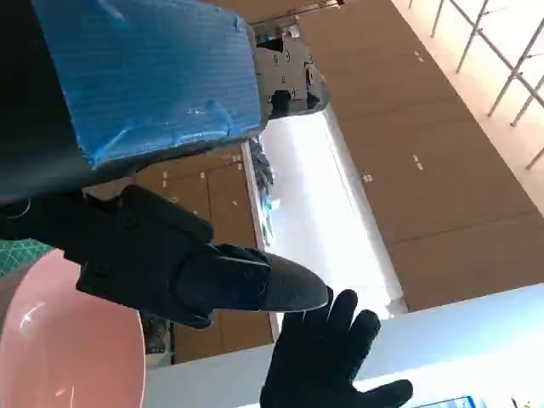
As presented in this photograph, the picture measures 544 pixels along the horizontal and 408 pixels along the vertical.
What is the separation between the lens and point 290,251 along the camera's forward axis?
2.23 metres

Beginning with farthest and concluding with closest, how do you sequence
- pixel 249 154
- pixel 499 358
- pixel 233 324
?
1. pixel 249 154
2. pixel 233 324
3. pixel 499 358

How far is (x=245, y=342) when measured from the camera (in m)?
1.69

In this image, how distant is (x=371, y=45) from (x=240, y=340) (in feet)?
8.03

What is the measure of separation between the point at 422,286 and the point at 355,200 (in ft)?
2.31

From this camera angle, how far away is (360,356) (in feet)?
1.10

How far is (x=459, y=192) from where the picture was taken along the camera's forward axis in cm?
194.4

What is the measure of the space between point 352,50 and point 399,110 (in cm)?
76.6

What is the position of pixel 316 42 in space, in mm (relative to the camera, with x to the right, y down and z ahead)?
(392, -1403, 2848)

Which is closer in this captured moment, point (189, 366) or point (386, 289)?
point (189, 366)

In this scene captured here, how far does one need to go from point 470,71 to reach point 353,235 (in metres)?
2.01

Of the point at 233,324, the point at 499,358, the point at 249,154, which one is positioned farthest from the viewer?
the point at 249,154

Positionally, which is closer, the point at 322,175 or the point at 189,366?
the point at 189,366

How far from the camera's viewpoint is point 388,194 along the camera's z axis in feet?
6.67

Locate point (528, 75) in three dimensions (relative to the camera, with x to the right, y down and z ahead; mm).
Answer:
(2001, -1019, 2567)

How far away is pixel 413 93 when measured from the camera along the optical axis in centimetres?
237.8

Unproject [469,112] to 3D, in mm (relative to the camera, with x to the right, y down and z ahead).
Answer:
(1329, -626, 2210)

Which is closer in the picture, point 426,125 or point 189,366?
point 189,366

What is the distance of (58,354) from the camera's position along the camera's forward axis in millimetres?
292

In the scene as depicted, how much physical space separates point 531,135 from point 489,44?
89.9 cm

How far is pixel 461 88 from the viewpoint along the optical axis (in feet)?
9.34

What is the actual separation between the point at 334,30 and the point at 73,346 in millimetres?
3169

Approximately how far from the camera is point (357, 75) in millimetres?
2569
